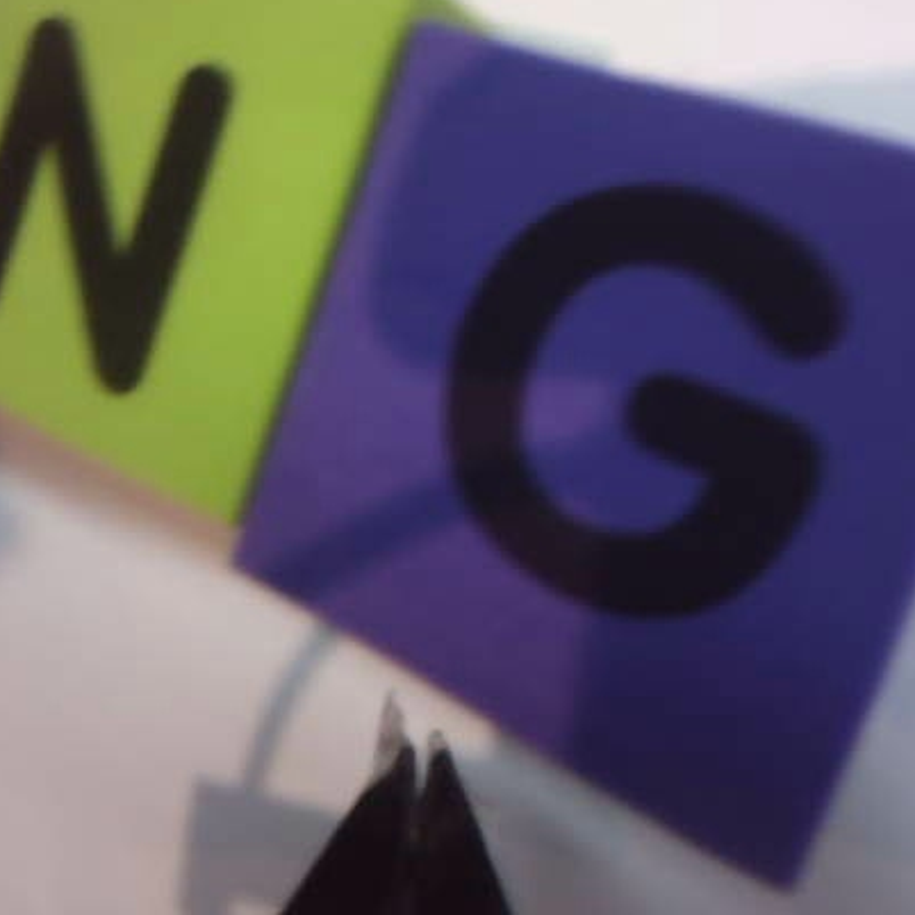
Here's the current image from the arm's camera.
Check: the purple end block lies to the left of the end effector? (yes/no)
No
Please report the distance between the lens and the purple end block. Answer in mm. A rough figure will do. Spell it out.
Seventy-five millimetres
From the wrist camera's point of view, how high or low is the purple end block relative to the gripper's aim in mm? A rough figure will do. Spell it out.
Up: forty-two millimetres
